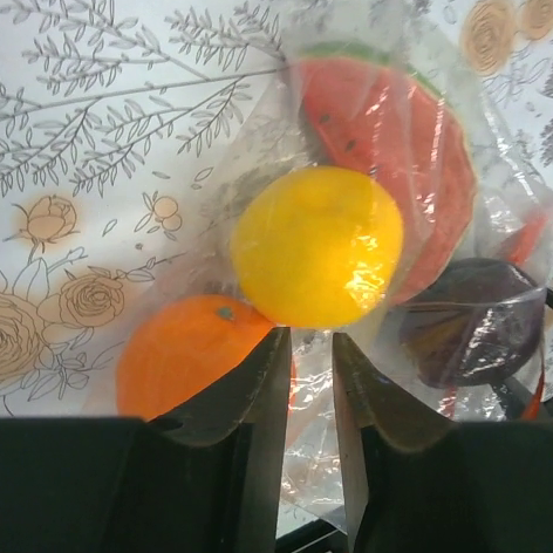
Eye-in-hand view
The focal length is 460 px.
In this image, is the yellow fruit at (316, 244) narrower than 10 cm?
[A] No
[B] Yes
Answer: [B] Yes
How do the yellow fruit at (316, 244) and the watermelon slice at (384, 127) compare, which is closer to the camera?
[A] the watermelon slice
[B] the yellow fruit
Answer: [B] the yellow fruit
